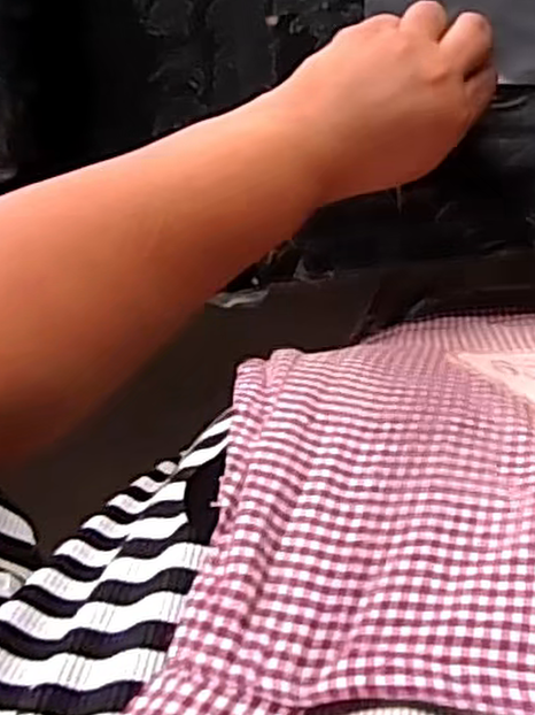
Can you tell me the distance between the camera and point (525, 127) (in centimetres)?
43.6

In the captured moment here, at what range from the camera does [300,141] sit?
14.48 inches

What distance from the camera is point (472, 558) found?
22.7 centimetres

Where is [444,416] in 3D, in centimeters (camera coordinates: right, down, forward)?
(5.8, 1.8, 26.7)

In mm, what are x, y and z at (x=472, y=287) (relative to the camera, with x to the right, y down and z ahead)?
(268, -91, 1047)

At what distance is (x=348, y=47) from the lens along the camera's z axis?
0.381m

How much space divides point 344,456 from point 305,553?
3.4cm

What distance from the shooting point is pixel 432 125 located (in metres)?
0.378

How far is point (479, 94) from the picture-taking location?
387 mm

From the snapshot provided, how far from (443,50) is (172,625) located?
277 millimetres

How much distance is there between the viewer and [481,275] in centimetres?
104.4

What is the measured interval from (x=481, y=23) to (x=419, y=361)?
0.200 m

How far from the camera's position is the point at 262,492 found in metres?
0.243

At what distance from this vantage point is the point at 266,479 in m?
0.246

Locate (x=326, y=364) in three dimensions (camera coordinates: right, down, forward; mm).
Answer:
(22, 1, 294)
